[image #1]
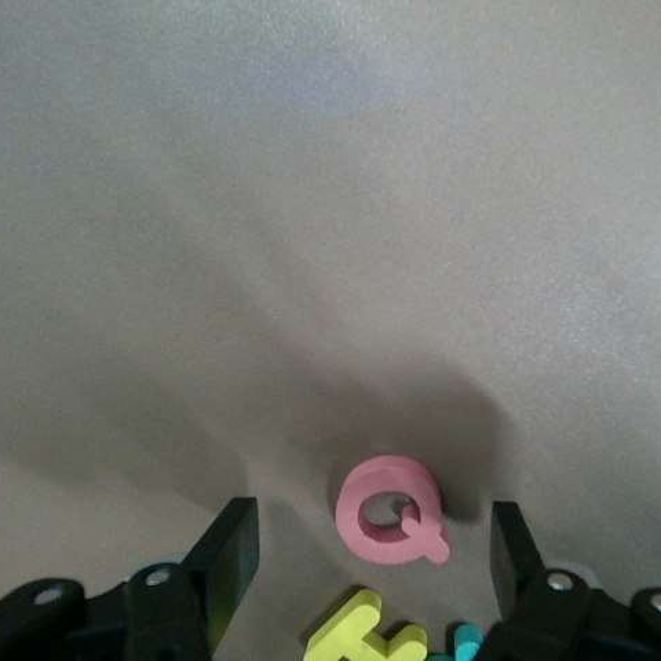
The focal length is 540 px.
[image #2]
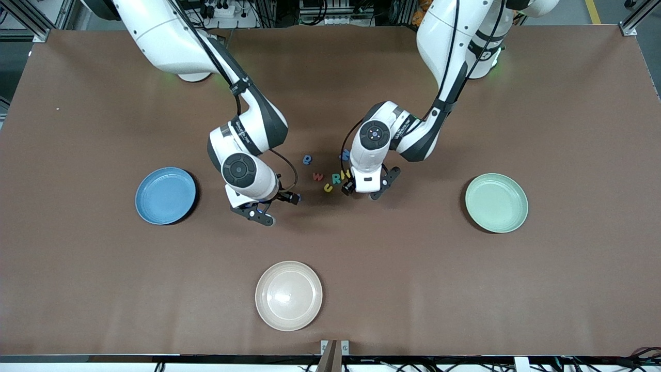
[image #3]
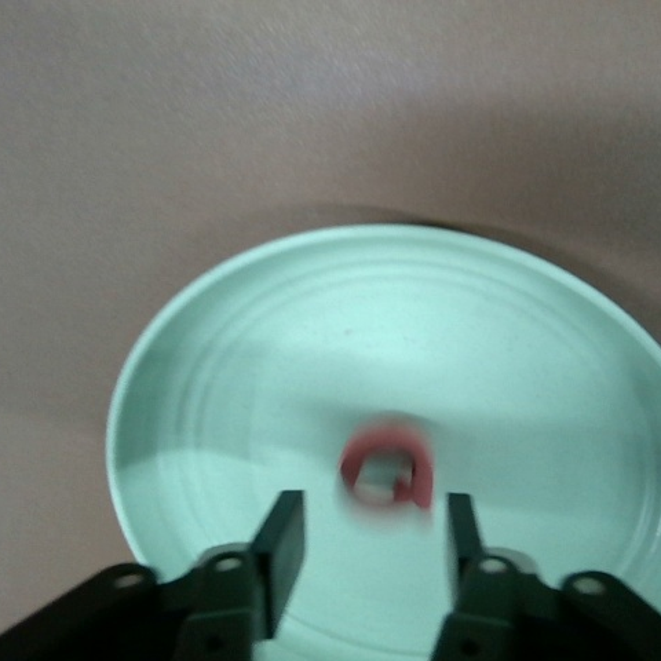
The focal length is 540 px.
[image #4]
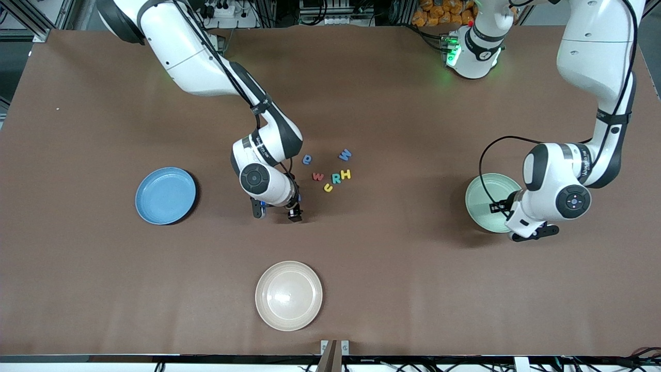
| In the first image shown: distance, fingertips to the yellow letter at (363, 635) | 3.3cm |
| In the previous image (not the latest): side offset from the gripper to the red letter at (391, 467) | 0.5cm to the right |
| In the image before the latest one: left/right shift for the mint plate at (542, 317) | 5.0cm to the right |
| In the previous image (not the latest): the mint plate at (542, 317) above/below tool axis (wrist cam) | 6.8cm up |
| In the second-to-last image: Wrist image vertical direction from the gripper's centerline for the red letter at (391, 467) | up |
